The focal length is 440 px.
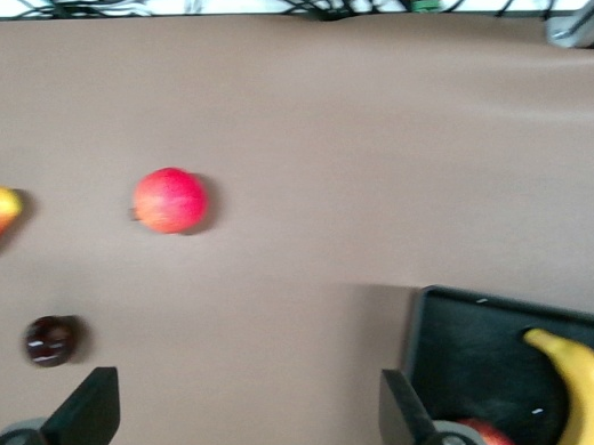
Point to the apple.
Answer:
(490, 439)

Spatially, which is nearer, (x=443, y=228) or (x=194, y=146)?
(x=443, y=228)

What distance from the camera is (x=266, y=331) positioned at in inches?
20.50

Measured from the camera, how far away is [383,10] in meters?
0.535

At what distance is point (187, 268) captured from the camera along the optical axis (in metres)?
0.534

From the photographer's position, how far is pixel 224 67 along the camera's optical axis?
54.8cm

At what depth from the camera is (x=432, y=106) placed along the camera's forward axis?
520mm

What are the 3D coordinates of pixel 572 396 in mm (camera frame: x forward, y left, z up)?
(464, -283, -179)

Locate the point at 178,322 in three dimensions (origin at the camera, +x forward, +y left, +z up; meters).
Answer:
(0.531, 0.144, -0.122)

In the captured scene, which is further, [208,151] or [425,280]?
[208,151]

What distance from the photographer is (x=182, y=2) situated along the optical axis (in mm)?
567

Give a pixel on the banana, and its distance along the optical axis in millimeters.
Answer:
(584, 404), 451 millimeters

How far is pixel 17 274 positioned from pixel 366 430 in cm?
47.7

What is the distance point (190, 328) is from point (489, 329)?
0.344m

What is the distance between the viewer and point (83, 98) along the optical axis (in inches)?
22.17

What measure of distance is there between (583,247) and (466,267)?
12.5cm

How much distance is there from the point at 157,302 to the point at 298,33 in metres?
0.373

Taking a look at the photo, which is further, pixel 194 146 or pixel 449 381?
pixel 194 146

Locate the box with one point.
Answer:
[457, 333]

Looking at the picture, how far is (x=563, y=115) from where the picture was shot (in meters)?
0.506
